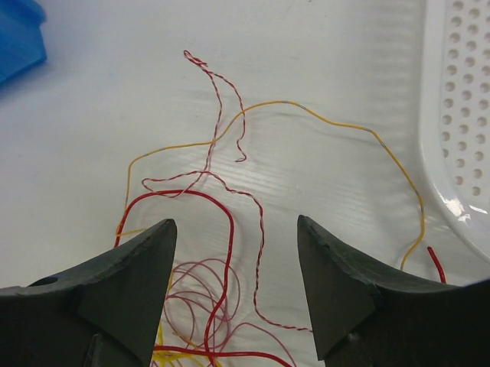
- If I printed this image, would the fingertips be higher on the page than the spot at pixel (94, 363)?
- yes
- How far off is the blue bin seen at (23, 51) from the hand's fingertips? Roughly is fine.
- 27 cm
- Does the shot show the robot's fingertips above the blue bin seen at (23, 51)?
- no
